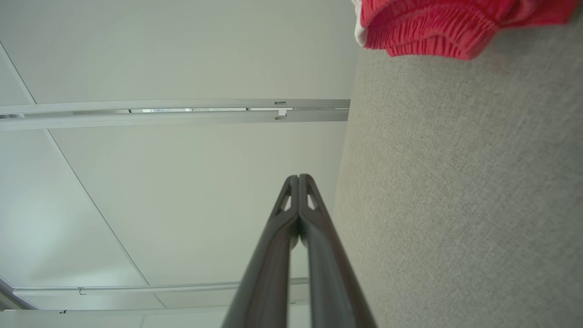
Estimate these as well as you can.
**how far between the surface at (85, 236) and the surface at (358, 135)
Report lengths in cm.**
118.6 centimetres

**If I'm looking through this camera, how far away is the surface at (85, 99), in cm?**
64.6 centimetres

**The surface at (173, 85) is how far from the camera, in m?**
0.652 metres

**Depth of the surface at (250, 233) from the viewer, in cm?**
99.7 centimetres

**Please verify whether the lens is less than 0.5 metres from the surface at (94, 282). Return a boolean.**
false

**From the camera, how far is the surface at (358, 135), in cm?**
34.7 centimetres

